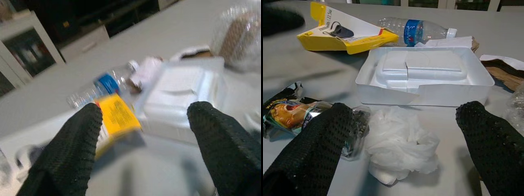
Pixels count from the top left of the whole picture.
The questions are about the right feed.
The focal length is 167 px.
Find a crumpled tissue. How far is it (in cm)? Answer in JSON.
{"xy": [400, 142], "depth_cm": 11.4}
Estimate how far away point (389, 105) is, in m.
0.192
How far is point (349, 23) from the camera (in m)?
0.301
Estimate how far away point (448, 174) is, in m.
0.125
